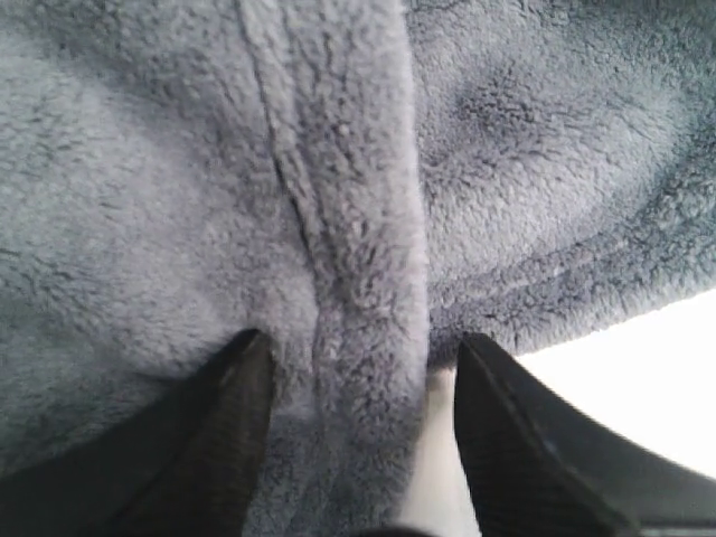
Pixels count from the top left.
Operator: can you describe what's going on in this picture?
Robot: a soft grey cloth with folds and stitched hems fills most of the view. two dark gripper fingers reach in from the bottom, on either side of a hemmed edge of the cloth. a bright white area shows at the lower right.
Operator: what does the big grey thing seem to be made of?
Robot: soft, fluffy fabric, maybe terry or microfibre
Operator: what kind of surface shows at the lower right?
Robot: it's a plain, very bright white surface.
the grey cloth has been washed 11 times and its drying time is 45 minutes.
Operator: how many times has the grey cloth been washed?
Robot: the grey cloth has been washed 11 times.
Operator: is the spot at pixel x=258, y=427 behind the spot at pixel x=311, y=477 depth-wise
Answer yes or no.
Robot: No.
Operator: Measure how far the spot at pixel x=311, y=477 and the spot at pixel x=508, y=121 are from each other. A rough figure will do.
Robot: About 3 inches.
